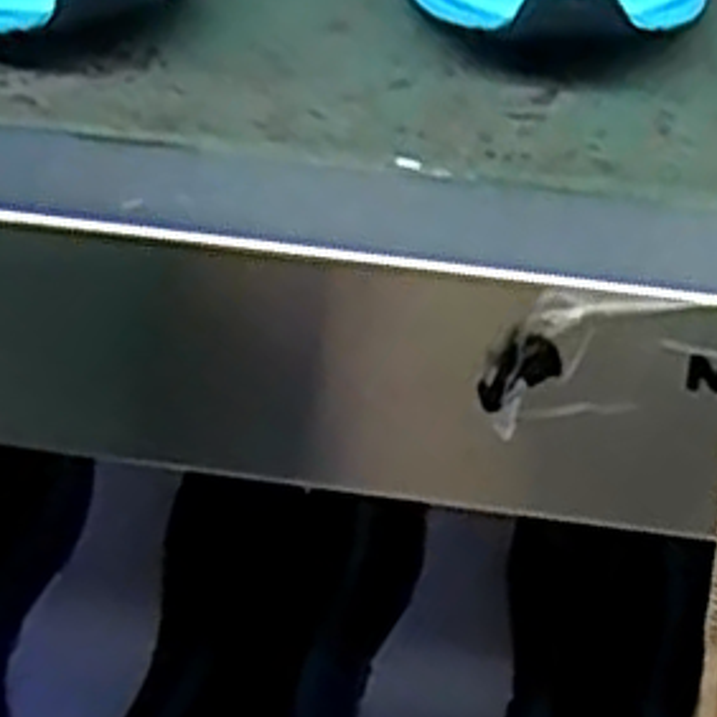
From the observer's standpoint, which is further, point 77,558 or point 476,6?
point 77,558

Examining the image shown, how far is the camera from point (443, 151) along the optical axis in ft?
1.416

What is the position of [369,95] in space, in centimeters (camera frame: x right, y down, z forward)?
(0.4, -8.0, 45.4)

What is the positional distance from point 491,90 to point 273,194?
0.279 ft

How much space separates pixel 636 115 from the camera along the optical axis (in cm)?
44.3

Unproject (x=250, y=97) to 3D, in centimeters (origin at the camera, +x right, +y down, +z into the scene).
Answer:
(-3.3, -7.9, 45.9)

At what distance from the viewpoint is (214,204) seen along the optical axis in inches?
16.16

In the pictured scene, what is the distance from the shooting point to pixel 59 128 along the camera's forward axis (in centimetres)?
44.8

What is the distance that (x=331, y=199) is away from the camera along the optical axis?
0.411 meters

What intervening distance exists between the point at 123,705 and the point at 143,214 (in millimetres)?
497

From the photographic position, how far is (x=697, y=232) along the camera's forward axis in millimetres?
396

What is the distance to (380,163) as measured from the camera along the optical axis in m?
0.428

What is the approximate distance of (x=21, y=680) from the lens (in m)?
0.844

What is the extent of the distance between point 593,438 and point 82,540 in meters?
0.302

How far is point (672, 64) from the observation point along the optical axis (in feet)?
1.514

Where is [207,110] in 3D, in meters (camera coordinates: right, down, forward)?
(-0.045, -0.074, 0.454)

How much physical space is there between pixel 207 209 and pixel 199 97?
64 millimetres

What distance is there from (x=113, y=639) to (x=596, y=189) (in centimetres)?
52.2

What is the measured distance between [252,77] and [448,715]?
0.450m
